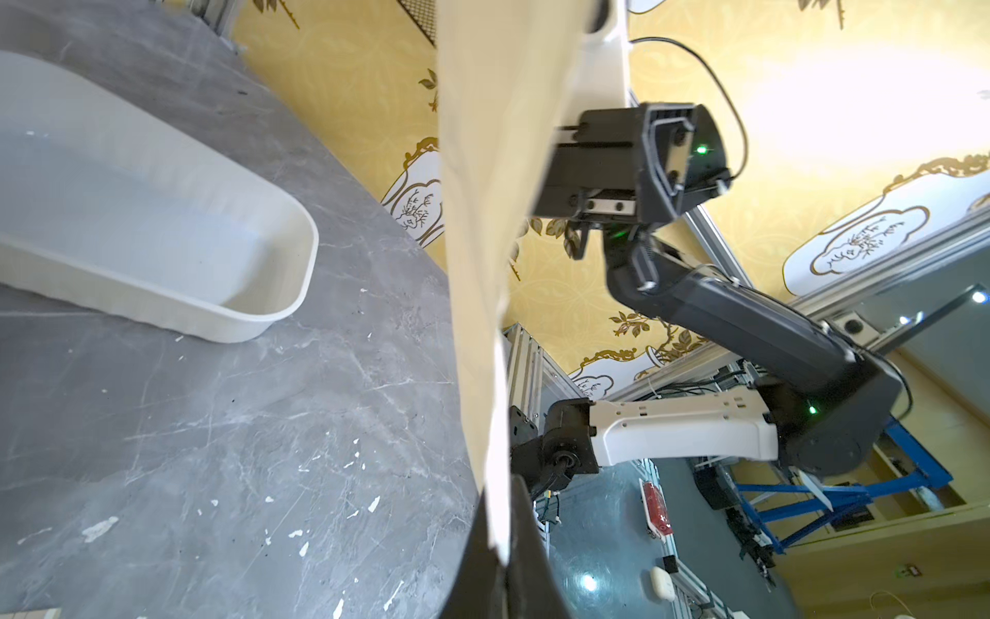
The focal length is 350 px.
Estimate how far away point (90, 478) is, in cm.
22.1
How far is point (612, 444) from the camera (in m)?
0.408
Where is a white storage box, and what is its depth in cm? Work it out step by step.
Pixel: (142, 230)
Edge pixels: (113, 313), (166, 124)
Span in pixels = sqrt((166 - 113)**2 + (313 - 124)**2) = 196 px
True span ~ 16.7 cm
Depth = focal length * true span / span in pixels = 350 * 16.7 / 196 = 29.8 cm
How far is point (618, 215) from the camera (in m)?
0.218
